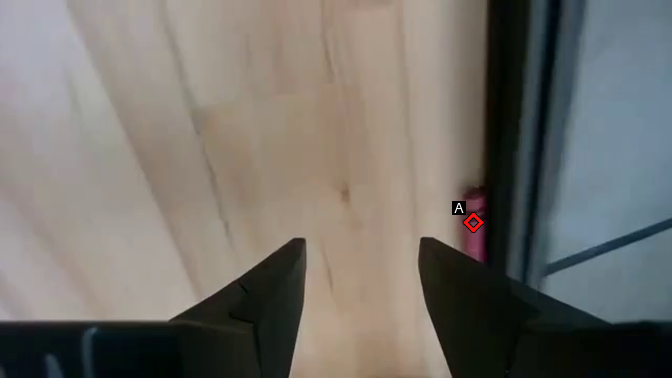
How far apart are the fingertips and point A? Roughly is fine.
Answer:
about 6 cm
